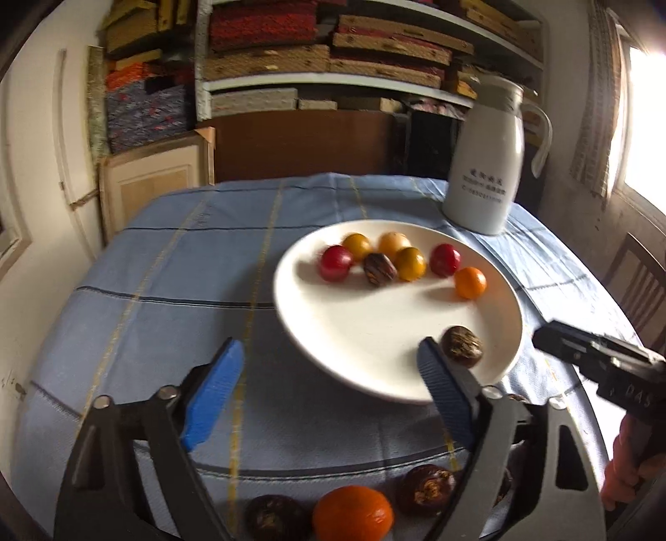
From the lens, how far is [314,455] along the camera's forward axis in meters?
0.14

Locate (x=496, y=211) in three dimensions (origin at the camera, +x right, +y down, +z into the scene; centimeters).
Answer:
(30.2, -11.4, 38.2)

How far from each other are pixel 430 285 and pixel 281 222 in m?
0.24

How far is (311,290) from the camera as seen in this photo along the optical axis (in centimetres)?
26.0

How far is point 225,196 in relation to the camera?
1.580 ft

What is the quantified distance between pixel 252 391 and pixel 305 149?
106.4cm

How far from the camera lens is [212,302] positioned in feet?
0.83

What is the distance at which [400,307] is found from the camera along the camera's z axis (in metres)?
0.25

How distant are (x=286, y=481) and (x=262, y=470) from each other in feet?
0.06

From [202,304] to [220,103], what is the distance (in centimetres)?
108.2

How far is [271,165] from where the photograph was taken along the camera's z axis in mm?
1044

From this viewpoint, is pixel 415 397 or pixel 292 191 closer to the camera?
pixel 415 397

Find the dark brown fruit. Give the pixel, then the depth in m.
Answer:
(380, 269), 0.261 m

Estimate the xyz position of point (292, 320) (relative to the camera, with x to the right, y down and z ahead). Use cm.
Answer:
(-2.9, 3.7, 20.2)

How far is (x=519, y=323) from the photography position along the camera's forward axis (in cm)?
19.7

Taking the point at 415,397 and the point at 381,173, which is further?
the point at 381,173

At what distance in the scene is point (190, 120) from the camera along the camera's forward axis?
918 mm

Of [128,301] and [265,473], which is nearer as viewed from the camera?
[265,473]
